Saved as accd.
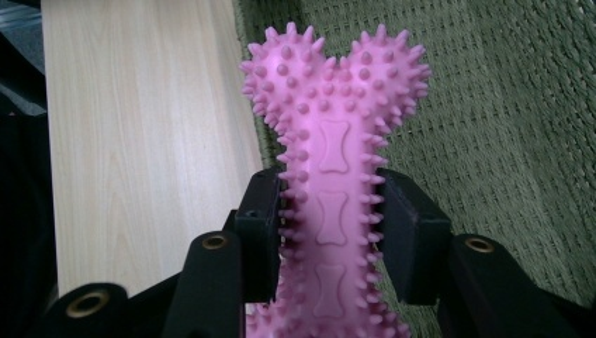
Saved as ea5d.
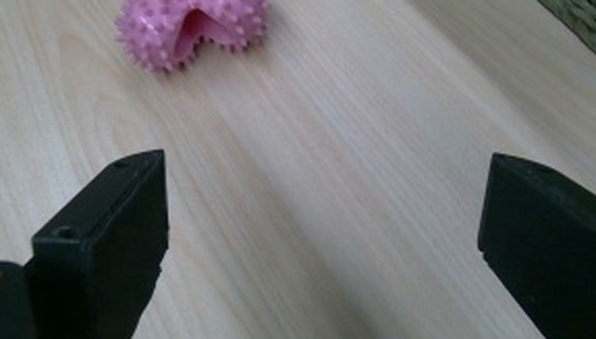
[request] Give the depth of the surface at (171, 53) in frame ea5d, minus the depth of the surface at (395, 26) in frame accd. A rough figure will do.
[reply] -16 cm
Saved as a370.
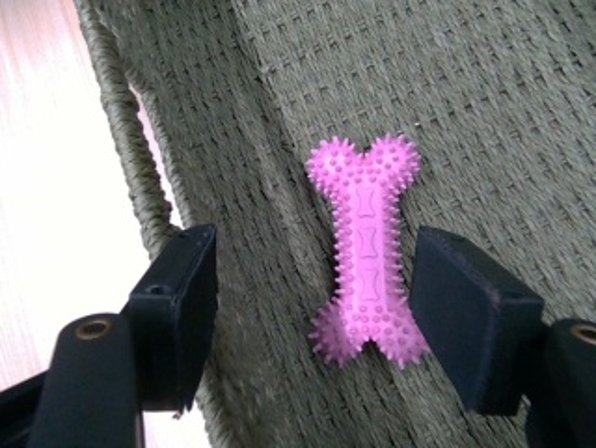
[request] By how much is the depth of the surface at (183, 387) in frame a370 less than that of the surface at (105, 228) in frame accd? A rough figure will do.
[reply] 24 cm
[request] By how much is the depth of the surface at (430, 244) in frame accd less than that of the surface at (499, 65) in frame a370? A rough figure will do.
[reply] 17 cm
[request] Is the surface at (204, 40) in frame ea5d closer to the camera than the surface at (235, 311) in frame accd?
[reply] No
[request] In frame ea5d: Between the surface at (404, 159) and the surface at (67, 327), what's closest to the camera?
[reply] The surface at (67, 327)
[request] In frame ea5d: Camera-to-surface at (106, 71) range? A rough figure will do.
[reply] 18 cm
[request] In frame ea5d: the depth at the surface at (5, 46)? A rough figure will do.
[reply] 19 cm
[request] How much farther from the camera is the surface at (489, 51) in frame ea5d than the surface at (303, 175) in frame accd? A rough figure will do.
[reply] 10 cm
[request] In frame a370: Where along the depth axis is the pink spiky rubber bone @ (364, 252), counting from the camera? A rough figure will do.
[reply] 21 cm
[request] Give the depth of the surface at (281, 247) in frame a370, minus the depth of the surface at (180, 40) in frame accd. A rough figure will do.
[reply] -11 cm
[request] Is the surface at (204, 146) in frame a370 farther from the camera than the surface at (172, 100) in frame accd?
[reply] No
